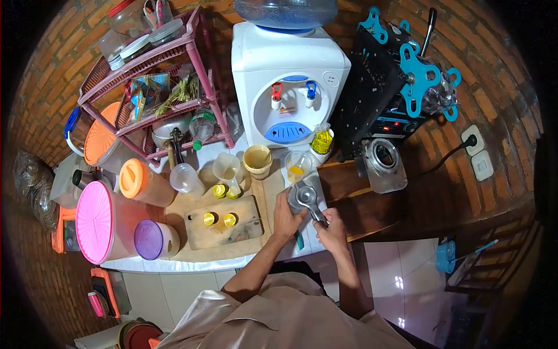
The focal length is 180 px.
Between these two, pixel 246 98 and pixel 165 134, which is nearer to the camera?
pixel 246 98

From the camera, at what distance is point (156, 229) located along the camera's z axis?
1.543ft

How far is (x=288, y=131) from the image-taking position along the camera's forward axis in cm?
64.2

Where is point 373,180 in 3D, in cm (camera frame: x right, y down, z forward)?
(31.7, 0.4, 51.9)

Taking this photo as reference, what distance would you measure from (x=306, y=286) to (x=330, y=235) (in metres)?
0.175

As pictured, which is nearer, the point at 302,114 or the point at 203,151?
the point at 302,114

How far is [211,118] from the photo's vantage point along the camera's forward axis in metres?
0.596

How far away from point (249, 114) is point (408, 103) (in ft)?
1.421

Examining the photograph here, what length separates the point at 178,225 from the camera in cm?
59.8

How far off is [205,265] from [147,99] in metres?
0.626

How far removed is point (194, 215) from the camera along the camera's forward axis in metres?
0.612

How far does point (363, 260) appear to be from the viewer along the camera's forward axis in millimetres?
1278

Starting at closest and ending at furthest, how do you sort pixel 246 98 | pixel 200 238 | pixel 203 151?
pixel 246 98 → pixel 200 238 → pixel 203 151

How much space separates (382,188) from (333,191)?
202mm

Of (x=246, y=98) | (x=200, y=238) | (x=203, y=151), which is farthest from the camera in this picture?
(x=203, y=151)

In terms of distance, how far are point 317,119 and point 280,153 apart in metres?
0.212

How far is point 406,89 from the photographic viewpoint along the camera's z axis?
299 millimetres

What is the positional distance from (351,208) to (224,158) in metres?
0.525

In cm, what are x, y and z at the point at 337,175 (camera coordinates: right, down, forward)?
(24.6, -1.3, 67.9)

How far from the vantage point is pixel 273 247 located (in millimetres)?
454

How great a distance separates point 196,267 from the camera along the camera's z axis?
0.562m

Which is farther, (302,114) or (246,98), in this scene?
(302,114)

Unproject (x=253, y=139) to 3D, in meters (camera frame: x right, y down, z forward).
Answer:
(-0.077, -0.141, 0.621)
